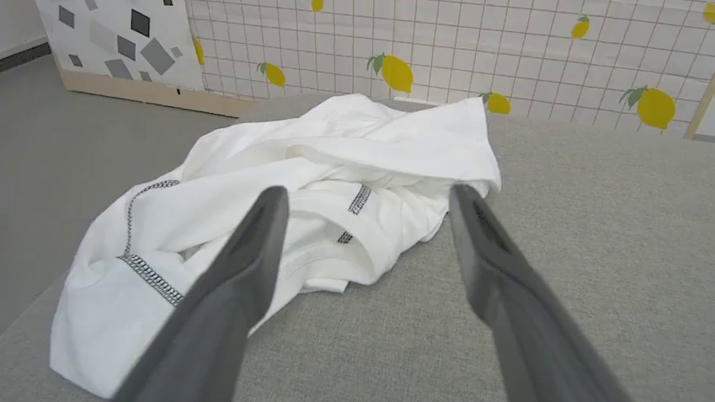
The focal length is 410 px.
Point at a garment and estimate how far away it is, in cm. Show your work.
Position in the image: (367, 160)
Edges: (57, 309), (485, 124)
Span in the image = √((485 - 57)² + (309 - 124)²) = 466 px
Real span ≈ 34.0 cm
Depth = focal length · real span / span in the image = 410 · 34.0 / 466 = 29.9 cm
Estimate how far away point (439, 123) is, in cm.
34.9
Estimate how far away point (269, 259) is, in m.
0.092
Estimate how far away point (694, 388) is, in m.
0.211
